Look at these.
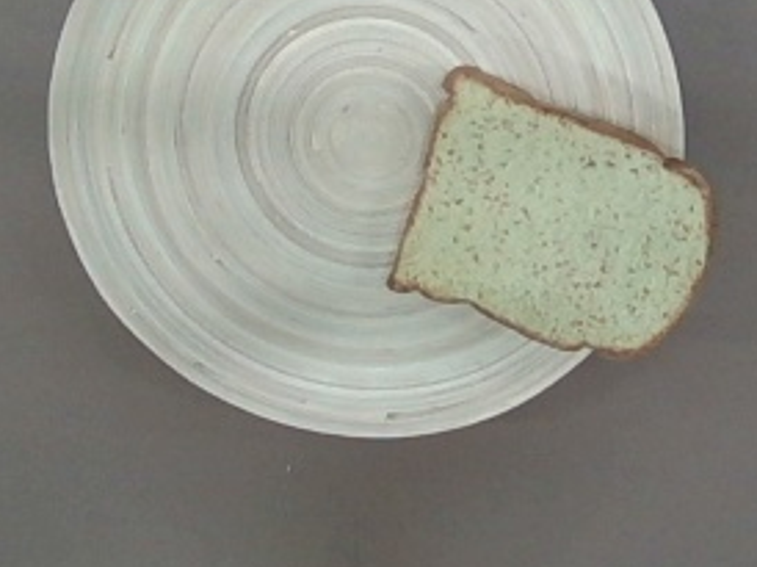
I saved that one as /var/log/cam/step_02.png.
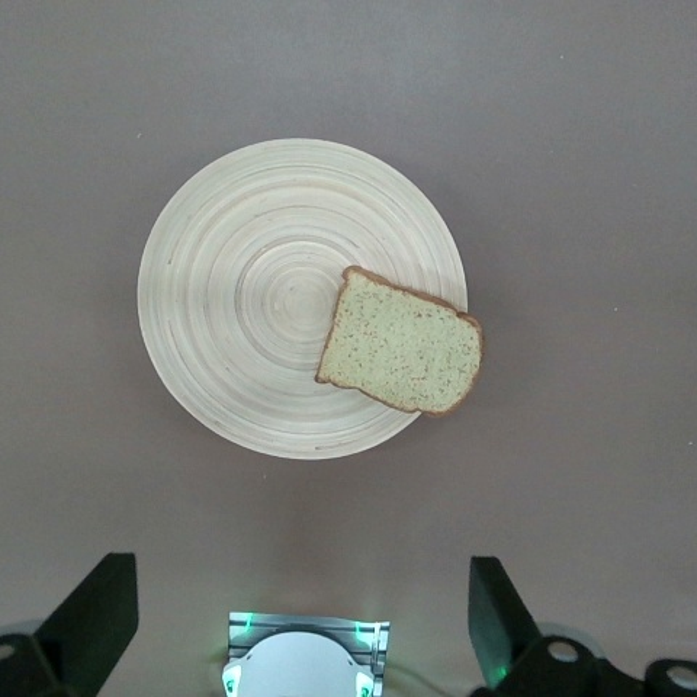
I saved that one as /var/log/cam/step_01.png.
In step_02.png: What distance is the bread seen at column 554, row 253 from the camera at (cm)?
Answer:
It's roughly 51.1 cm from the lens.
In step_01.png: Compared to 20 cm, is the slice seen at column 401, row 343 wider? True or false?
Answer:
False.
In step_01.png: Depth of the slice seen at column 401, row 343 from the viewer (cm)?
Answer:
Roughly 51.2 cm.
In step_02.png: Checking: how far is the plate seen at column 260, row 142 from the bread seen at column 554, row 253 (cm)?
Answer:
Close to 15.4 cm.
